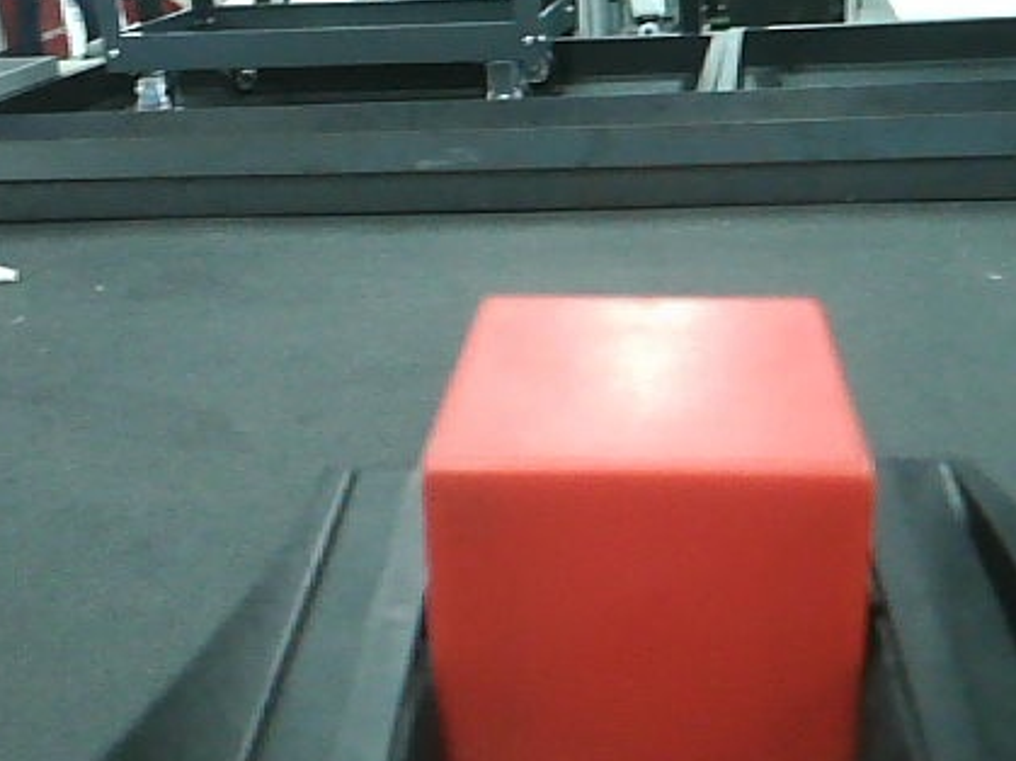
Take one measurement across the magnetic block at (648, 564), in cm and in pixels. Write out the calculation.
Real size ≈ 3.1 cm
Edge pixels: (430, 564), (869, 564)
Size in the image = 869 - 430 = 439 px
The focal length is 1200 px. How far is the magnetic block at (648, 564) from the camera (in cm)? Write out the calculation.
Depth = focal length · real size / size in the image = 1200 · 3.1 / 439 = 8.5 cm
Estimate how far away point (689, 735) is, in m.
0.09
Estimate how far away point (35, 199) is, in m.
1.13
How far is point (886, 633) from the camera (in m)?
0.09
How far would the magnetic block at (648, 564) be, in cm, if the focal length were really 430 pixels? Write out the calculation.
Depth = focal length · real size / size in the image = 430 · 3.1 / 439 = 3.0 cm
